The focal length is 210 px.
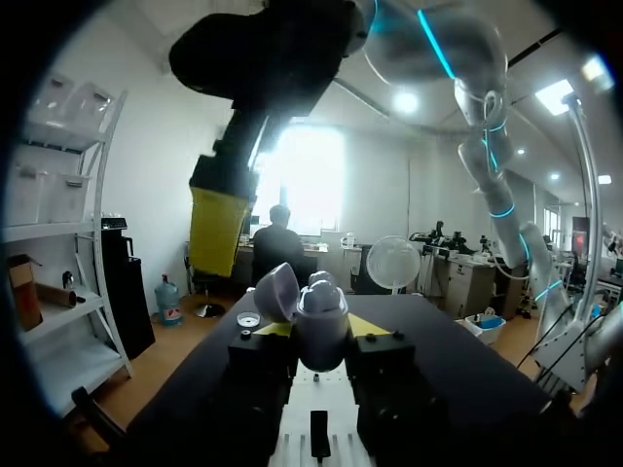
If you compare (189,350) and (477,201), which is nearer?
(189,350)

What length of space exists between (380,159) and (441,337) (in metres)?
2.85

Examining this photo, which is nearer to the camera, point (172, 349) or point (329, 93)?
point (172, 349)

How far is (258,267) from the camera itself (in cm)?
161.9

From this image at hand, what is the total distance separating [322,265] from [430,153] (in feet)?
7.77

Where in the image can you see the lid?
(274, 290)

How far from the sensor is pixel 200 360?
0.29m

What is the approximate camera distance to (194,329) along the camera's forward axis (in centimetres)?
150.5

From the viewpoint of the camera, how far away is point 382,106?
2088 mm

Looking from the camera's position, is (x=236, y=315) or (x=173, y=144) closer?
(x=236, y=315)

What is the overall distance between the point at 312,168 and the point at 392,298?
2442 millimetres

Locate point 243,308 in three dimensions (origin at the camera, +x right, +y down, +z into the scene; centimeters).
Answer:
(-23.4, 21.5, 56.6)

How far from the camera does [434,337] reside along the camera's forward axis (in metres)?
0.41

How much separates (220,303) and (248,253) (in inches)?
31.10

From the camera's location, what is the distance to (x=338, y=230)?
113.82 inches

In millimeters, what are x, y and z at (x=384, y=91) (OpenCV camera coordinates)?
(718, -1641, 1789)

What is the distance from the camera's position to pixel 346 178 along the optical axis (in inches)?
111.24

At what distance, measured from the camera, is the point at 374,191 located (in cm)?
285.0
